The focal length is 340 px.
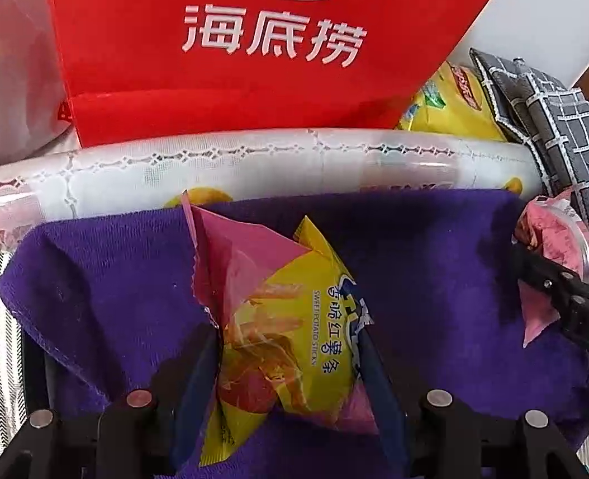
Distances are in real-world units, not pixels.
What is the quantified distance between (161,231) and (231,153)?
0.049m

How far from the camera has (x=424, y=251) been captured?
213 millimetres

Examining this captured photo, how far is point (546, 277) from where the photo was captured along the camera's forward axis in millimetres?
152

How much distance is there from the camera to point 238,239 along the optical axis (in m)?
0.119

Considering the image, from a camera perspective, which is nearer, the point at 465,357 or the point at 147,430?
the point at 147,430

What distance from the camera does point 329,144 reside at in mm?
176

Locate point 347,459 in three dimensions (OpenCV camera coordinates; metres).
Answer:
(0.027, 0.108, 0.143)

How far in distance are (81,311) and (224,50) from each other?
14.5 centimetres

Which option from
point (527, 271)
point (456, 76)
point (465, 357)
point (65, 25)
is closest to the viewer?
point (65, 25)

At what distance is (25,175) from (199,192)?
86 mm

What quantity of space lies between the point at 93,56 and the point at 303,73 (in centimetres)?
11.5

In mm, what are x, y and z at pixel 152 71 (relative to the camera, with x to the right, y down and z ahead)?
(-74, -88, 153)

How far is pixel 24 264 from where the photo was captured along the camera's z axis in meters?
0.113

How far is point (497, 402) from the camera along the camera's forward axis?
18.0 cm

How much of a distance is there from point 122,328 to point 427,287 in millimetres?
176

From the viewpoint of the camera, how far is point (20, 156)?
159 mm

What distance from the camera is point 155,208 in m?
0.147

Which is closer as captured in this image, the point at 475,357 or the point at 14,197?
the point at 14,197

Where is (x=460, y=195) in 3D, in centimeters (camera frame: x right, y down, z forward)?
(11.4, -3.1, 21.6)

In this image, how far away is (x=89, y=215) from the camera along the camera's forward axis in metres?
0.135

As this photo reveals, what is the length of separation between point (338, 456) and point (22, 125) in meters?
0.256

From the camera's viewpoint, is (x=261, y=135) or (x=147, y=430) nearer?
(x=147, y=430)

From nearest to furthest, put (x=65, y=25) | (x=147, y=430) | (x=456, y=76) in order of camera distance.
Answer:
(x=147, y=430) < (x=65, y=25) < (x=456, y=76)
